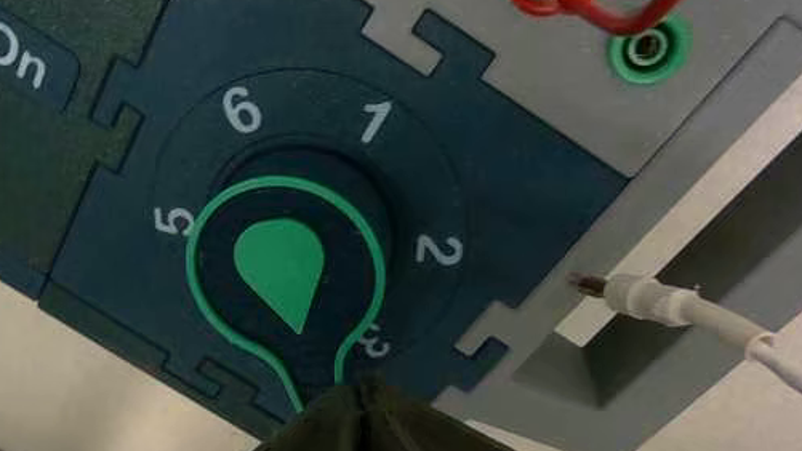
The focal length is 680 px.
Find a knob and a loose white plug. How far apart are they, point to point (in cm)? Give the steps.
Knob: at (284, 269), depth ≈ 13.8 cm
Loose white plug: at (642, 296), depth ≈ 12.2 cm
Gap across the image ≈ 6.6 cm
Depth gap = 13.8 − 12.2 = 1.6 cm
Distance = √(gap across the image² + depth gap²) = √(6.6² + 1.6²) = 6.8 cm
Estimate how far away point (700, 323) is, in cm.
11.1
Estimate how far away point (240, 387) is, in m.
0.181
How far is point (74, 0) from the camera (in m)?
0.144
